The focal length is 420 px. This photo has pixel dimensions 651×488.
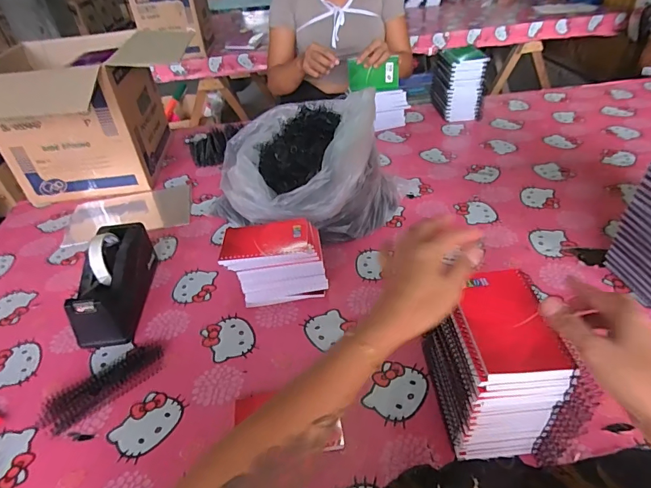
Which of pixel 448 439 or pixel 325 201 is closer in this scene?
pixel 448 439

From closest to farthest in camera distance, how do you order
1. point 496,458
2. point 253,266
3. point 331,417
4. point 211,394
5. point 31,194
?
point 331,417
point 496,458
point 211,394
point 253,266
point 31,194

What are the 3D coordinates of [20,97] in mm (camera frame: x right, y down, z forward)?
(-661, -317, 901)

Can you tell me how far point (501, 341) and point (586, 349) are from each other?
72mm

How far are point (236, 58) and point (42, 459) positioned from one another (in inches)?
80.14

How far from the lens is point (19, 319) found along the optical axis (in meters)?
0.700

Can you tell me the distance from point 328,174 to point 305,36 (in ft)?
2.746

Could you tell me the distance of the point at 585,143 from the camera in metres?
1.063

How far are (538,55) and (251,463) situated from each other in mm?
2736

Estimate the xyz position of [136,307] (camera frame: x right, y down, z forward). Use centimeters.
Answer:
(-31.2, 10.5, 68.7)

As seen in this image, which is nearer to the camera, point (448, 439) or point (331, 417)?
point (331, 417)

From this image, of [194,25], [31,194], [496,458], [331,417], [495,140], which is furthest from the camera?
[194,25]

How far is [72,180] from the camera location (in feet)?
3.222

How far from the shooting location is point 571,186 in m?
0.900

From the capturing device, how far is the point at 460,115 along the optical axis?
121.2 centimetres

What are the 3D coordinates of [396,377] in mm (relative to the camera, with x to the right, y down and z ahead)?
(96, 179, 558)

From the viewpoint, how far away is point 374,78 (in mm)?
1130

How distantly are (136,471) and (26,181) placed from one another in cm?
79.4

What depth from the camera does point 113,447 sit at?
50.8 cm

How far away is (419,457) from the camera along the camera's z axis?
18.63 inches

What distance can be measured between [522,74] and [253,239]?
2.466 m

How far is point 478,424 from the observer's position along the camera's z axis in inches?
16.52

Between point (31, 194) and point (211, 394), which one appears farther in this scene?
point (31, 194)
